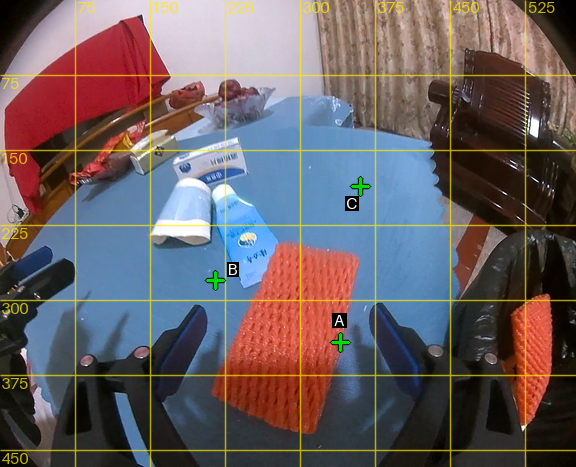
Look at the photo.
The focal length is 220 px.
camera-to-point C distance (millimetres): 253
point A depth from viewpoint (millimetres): 126
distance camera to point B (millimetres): 185
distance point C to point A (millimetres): 191
